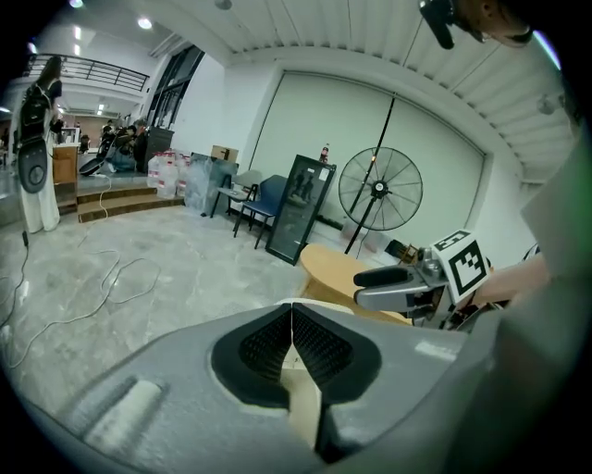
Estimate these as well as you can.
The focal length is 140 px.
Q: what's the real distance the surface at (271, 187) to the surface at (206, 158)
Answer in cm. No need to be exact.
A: 93 cm
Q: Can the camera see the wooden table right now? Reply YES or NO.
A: YES
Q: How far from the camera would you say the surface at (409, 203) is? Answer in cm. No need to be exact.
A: 101 cm
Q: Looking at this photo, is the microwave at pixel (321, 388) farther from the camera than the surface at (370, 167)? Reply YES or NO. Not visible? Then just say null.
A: null
